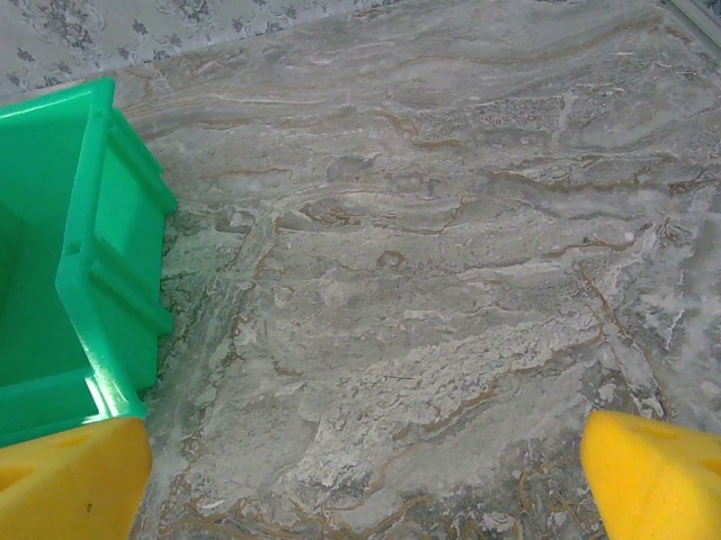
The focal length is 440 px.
Moving straight along its axis, the tool tip reaches the level of the green bin seen at x=79, y=282 after 8.3 centimetres.
With the gripper as reference, the green bin seen at x=79, y=282 sits to the left.
